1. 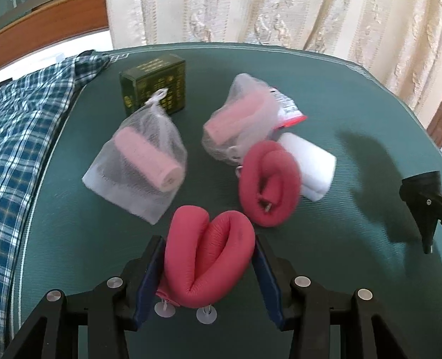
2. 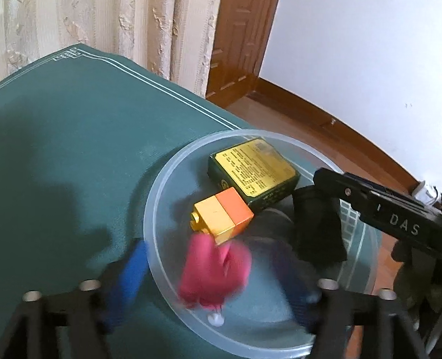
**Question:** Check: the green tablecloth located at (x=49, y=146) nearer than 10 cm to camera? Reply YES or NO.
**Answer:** NO.

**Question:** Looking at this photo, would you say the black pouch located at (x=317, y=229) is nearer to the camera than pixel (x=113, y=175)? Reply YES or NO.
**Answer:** YES.

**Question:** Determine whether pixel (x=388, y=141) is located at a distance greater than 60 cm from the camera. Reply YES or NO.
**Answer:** YES.

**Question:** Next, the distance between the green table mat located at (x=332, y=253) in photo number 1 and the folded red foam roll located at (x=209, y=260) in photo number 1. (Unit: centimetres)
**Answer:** Approximately 12.2 cm.

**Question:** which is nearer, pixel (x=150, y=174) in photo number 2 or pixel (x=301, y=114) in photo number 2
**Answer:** Pixel (x=150, y=174) in photo number 2.

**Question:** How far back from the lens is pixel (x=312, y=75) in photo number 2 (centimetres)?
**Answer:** Approximately 147.9 cm.

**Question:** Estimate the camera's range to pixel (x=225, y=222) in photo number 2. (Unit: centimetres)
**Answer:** Approximately 16.6 cm.

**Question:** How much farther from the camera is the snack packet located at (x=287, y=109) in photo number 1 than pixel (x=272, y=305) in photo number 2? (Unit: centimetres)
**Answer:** 8.2 cm.

